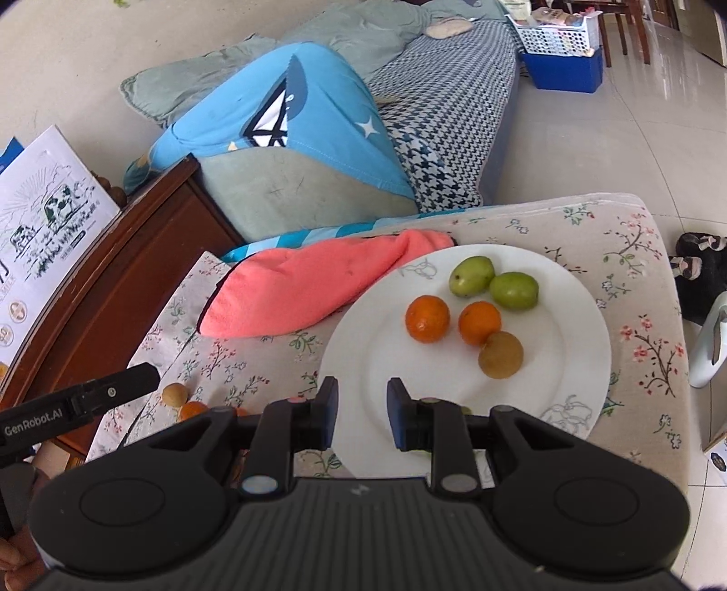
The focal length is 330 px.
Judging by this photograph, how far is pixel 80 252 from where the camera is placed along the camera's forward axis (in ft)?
1.197

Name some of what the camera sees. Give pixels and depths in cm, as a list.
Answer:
- floral cloth [636, 255]: 20.0 cm

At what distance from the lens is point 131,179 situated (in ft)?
1.876

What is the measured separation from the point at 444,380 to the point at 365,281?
0.409 ft

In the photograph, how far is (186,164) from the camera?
44.5 cm

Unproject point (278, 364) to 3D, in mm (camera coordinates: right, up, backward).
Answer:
(-74, -54, -305)

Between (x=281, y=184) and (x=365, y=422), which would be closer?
(x=365, y=422)

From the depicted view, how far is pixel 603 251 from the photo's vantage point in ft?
0.725

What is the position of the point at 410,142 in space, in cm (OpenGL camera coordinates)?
(6.8, 21.3, -40.1)

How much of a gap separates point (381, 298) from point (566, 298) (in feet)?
0.484

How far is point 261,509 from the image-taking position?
0.049 metres

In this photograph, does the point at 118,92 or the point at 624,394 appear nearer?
the point at 624,394

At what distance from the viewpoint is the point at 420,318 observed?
22.8 centimetres

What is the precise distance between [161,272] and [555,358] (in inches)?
19.45

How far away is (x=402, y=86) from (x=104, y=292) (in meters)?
0.687

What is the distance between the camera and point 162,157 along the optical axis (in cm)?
48.0

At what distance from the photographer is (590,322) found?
0.592ft

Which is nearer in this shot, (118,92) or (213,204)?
(213,204)
